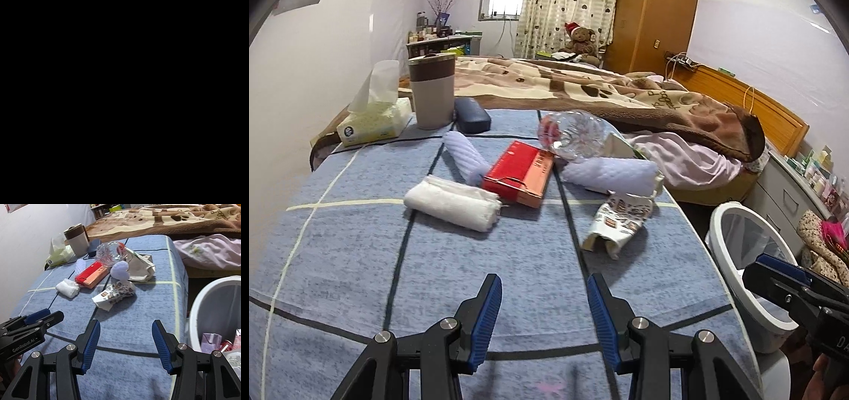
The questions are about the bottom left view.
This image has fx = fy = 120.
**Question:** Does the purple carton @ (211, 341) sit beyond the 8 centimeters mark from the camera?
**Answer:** yep

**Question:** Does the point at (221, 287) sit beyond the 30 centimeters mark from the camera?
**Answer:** nope

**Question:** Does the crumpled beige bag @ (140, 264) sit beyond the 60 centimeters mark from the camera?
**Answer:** nope

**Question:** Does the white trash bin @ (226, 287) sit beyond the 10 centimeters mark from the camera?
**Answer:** yep

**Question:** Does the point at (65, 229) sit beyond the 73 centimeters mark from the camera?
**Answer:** yep

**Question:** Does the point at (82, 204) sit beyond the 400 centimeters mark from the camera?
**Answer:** nope

